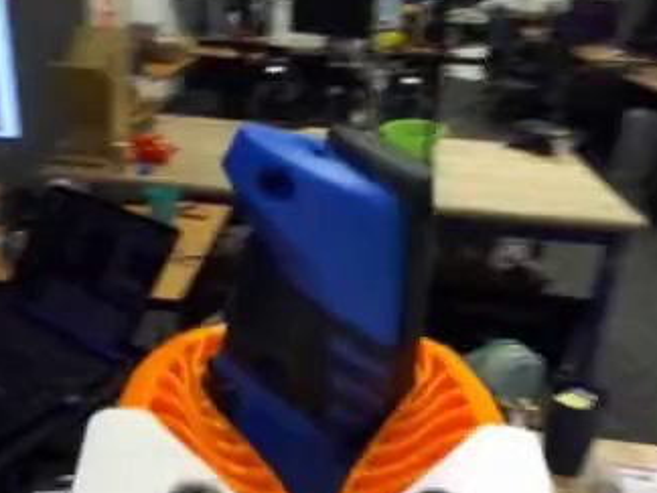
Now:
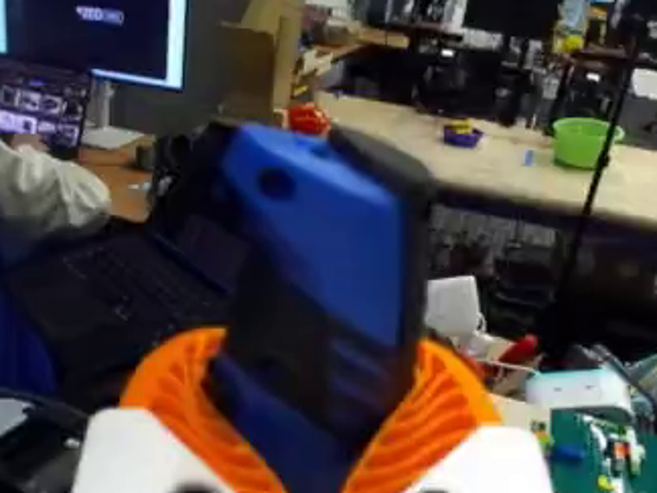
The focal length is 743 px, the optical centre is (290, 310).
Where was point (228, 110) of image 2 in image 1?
[68, 147]
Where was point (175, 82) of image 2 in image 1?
[7, 131]
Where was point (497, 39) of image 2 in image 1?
[321, 40]
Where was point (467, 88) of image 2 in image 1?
[298, 97]
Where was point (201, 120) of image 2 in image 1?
[44, 160]
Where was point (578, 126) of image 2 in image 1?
[405, 127]
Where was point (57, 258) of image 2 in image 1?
out of view
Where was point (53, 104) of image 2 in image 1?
out of view
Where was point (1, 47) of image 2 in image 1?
out of view
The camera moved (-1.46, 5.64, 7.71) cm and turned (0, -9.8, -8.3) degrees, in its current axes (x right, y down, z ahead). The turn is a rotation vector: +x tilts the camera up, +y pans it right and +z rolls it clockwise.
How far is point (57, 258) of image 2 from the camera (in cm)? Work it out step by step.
Match in image 1: out of view, so can't triangulate
Depth ≈ 112.8 cm
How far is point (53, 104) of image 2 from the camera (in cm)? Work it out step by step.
Match in image 1: out of view, so can't triangulate
Depth ≈ 195.9 cm
